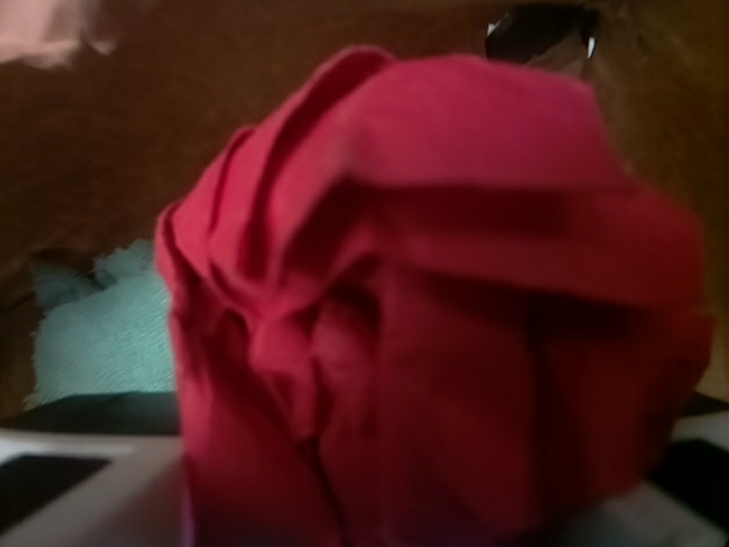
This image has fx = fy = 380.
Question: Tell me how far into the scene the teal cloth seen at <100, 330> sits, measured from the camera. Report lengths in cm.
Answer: around 12.8 cm

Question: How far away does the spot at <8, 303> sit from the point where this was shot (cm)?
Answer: around 15.4 cm

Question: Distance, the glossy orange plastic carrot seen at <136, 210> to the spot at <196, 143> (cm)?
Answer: not in this picture

